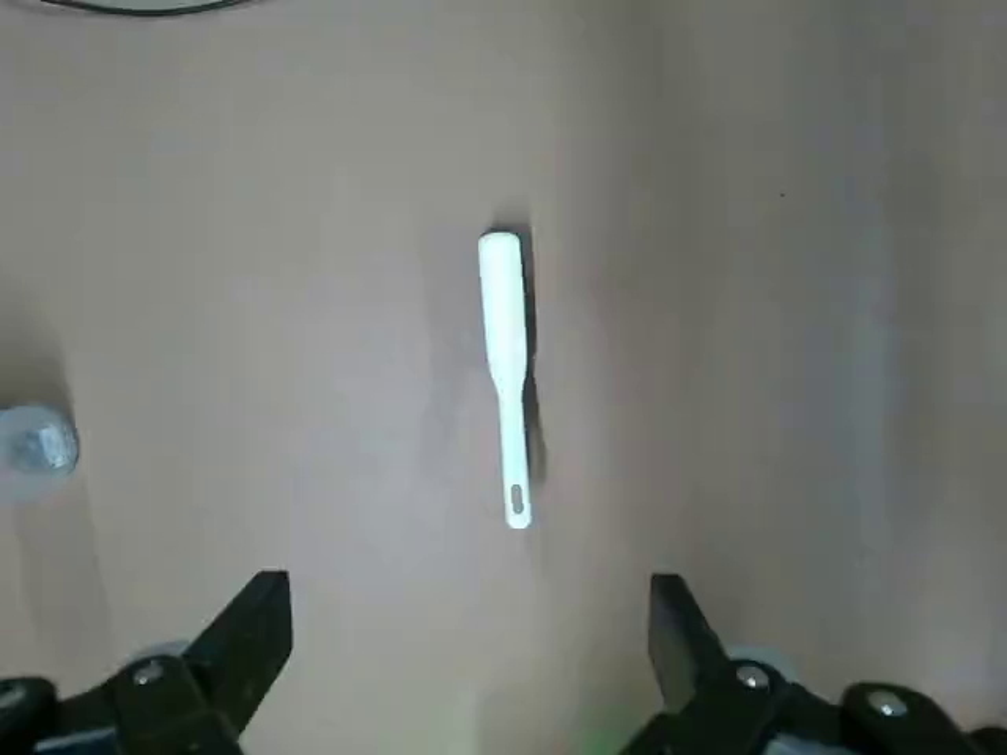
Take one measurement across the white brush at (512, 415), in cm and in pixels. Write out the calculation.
Real size ≈ 27.6 cm
Endpoints: (498, 231), (521, 528)
Size in pixels = √((521 - 498)² + (528 - 231)²) = 298 px
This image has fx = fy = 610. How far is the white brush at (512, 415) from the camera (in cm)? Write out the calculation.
Depth = focal length · real size / size in pixels = 610 · 27.6 / 298 = 56.5 cm
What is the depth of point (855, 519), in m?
0.655
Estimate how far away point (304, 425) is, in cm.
64.3
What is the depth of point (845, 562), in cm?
66.3
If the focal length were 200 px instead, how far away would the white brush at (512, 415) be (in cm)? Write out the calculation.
Depth = focal length · real size / size in pixels = 200 · 27.6 / 298 = 18.5 cm
